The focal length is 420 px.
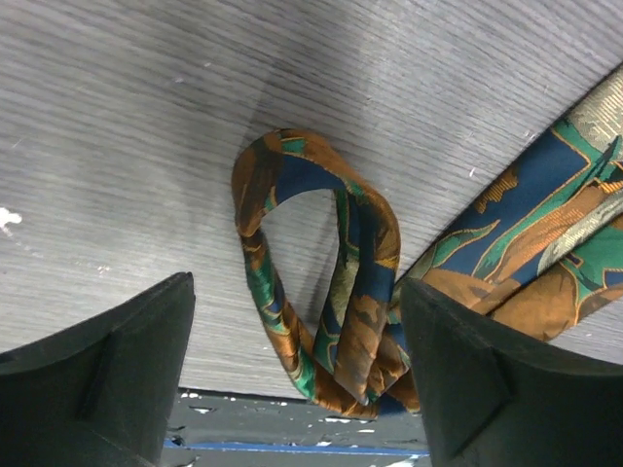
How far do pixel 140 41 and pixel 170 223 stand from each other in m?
0.06

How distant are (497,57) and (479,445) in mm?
110

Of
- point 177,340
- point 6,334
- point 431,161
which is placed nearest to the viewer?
point 177,340

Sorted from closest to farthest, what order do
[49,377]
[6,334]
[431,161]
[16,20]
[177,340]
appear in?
[49,377] < [16,20] < [177,340] < [431,161] < [6,334]

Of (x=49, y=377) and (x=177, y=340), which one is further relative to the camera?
(x=177, y=340)

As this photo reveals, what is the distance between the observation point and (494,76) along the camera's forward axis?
0.14 meters

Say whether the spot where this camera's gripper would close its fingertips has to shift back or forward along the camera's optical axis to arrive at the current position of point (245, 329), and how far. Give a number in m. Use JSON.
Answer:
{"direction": "forward", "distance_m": 0.055}

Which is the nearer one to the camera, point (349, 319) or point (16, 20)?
point (16, 20)

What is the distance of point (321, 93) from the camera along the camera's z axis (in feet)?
0.42

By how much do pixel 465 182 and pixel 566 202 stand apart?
3.9 cm

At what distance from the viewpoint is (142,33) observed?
0.11 meters

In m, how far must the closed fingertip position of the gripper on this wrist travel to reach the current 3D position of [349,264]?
0.02

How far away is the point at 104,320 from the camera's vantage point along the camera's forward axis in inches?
3.97

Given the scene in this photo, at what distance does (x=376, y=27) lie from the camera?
0.12 meters

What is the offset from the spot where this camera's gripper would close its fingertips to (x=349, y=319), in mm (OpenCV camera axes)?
(20, 13, 6)

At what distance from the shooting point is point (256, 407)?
259mm

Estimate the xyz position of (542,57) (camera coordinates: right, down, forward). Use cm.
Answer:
(7.3, -5.5, 13.3)

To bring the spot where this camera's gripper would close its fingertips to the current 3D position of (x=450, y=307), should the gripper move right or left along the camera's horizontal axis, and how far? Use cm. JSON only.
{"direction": "right", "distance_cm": 4.2}

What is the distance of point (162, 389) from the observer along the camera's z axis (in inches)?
4.56

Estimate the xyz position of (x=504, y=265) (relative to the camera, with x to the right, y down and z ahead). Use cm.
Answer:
(8.3, 1.4, 18.2)

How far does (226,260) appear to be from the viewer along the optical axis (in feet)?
0.56

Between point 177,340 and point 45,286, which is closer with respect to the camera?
point 177,340

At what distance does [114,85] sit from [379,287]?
0.10 metres

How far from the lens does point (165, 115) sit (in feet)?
0.41

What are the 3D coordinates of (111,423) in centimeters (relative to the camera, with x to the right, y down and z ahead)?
(-4.1, 3.9, 8.5)

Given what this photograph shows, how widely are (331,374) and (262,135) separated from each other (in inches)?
4.28

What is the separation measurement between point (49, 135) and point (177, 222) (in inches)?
1.93
